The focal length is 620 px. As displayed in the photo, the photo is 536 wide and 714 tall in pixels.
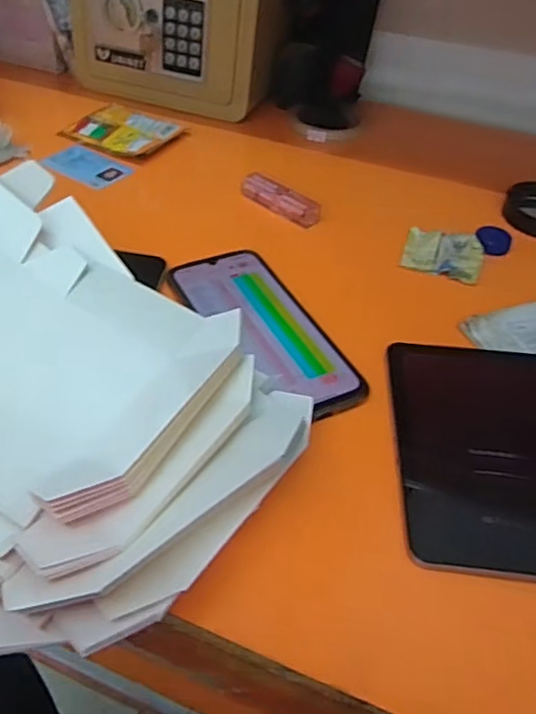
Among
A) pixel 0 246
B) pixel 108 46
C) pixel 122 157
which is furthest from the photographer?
pixel 108 46

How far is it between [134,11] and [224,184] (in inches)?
9.49

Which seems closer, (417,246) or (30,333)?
(30,333)

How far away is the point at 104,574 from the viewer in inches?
10.45

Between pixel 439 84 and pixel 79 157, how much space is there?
47.3cm

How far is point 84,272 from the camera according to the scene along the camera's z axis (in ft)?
1.372

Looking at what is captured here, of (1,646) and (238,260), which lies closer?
(1,646)

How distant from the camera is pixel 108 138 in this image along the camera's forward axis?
635mm

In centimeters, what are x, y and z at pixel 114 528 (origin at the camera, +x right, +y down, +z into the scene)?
(-7.1, 7.7, 28.2)

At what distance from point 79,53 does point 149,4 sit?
0.393 ft

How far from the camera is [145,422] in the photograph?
33.7 cm

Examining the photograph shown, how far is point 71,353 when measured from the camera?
0.371 meters

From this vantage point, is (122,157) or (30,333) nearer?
(30,333)

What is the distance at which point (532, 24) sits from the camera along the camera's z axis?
746 millimetres

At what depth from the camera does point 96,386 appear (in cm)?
35.5

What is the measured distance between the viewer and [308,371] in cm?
41.7

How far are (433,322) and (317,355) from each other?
11.7cm

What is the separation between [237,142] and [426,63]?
29.2cm

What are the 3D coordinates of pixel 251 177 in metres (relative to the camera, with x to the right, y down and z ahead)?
(-0.017, -0.174, 0.582)

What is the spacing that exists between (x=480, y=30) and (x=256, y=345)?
23.01 inches

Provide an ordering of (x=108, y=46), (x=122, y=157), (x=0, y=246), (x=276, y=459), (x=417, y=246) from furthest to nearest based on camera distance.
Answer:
(x=108, y=46) > (x=122, y=157) > (x=417, y=246) > (x=0, y=246) > (x=276, y=459)

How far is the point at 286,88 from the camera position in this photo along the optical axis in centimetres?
73.5

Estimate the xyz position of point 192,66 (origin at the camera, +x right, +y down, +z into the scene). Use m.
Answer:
(-0.086, -0.329, 0.671)
